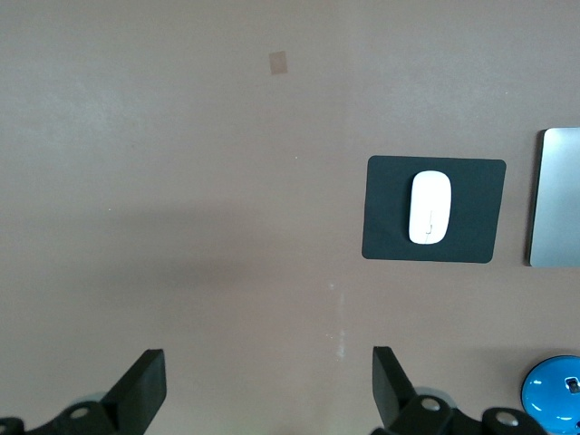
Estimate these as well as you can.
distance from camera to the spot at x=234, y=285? around 57.8 centimetres
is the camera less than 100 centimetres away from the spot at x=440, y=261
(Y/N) Y
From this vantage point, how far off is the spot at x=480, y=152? around 52.0 centimetres
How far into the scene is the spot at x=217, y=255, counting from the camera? around 56.8 centimetres
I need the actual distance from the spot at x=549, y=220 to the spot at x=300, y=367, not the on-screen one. around 46.3 centimetres
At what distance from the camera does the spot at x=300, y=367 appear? around 60.7 centimetres
